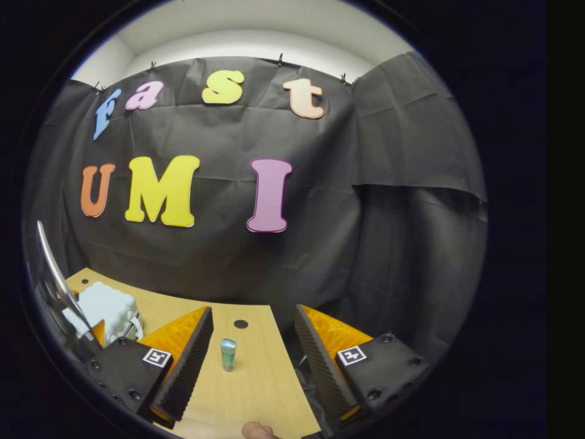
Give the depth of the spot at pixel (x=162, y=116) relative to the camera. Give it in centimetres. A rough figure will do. 64 cm.
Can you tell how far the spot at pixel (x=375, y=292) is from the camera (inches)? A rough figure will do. 32 in.
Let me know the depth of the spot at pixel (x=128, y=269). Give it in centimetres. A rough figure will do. 67 cm.
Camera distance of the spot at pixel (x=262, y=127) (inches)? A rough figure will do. 30 in.
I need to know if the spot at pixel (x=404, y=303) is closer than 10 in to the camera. No.
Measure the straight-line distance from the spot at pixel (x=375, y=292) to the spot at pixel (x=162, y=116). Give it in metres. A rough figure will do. 1.32 m.
